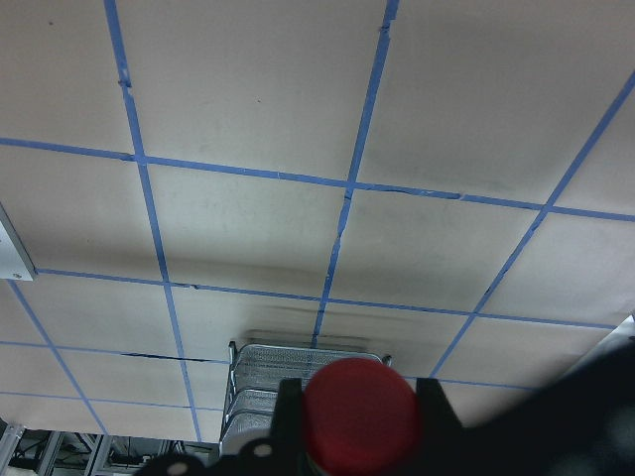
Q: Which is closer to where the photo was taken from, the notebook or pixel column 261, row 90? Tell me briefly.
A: I can't spot any notebook.
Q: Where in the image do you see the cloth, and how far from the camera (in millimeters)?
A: I don't see any cloth in this image.
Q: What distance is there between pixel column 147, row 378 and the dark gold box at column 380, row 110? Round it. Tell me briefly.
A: I don't see the dark gold box anywhere in the frame.
